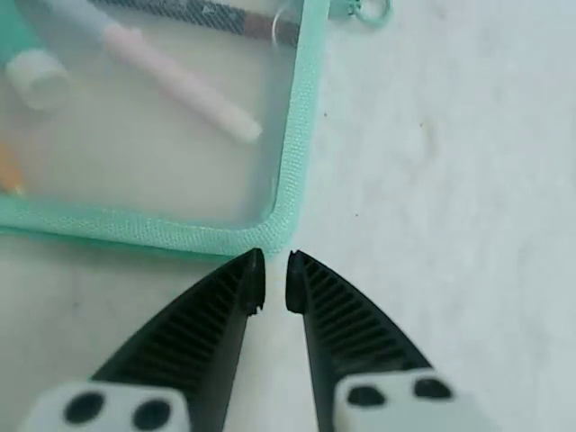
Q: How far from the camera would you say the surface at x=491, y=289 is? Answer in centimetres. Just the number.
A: 19.2
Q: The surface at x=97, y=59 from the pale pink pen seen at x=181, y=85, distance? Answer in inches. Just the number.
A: 1.6
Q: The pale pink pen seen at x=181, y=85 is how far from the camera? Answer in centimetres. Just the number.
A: 18.4
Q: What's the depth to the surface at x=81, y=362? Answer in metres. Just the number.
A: 0.156
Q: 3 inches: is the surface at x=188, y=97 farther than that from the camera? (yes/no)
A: yes
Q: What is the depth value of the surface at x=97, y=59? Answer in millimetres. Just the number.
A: 185
